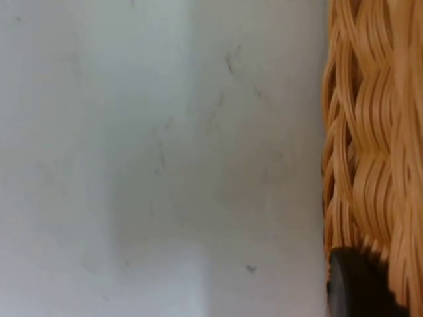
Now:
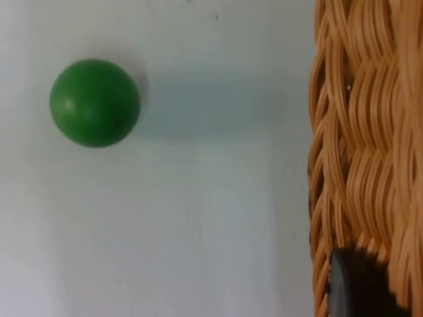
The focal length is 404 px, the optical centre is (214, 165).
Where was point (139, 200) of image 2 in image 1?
out of view
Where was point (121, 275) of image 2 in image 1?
out of view
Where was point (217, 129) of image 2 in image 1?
out of view
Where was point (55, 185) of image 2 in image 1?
out of view
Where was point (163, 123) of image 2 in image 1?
out of view
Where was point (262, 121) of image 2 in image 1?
out of view
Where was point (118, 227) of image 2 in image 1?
out of view
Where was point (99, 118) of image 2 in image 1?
out of view
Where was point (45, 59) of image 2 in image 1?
out of view
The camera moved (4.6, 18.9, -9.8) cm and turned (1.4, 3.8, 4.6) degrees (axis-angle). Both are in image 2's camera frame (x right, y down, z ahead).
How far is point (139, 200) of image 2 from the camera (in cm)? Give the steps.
Same point in image 1: out of view, so can't triangulate
Depth ≈ 24.4 cm
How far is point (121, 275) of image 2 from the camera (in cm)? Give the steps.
Same point in image 1: out of view, so can't triangulate
Depth ≈ 24.2 cm
